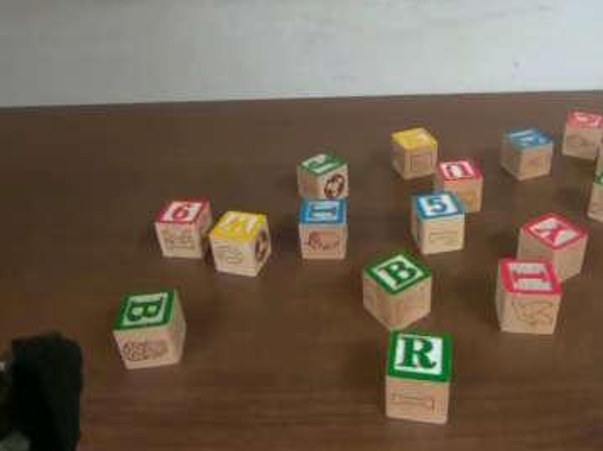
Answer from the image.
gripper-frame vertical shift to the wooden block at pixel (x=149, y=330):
136 mm down
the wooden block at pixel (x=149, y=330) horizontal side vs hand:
Left
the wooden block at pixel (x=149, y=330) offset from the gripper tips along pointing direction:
153 mm
